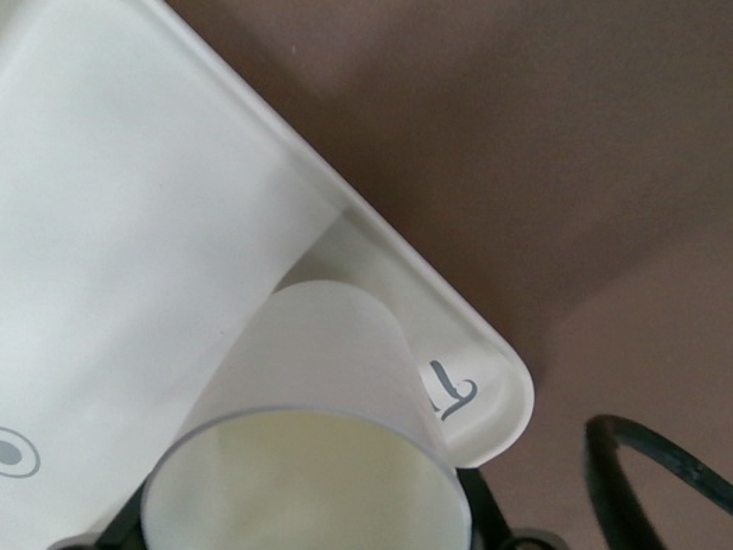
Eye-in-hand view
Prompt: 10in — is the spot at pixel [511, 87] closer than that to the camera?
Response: yes

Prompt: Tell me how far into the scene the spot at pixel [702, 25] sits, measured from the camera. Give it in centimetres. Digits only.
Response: 15.0

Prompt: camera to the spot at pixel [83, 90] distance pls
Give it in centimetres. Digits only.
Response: 16.0

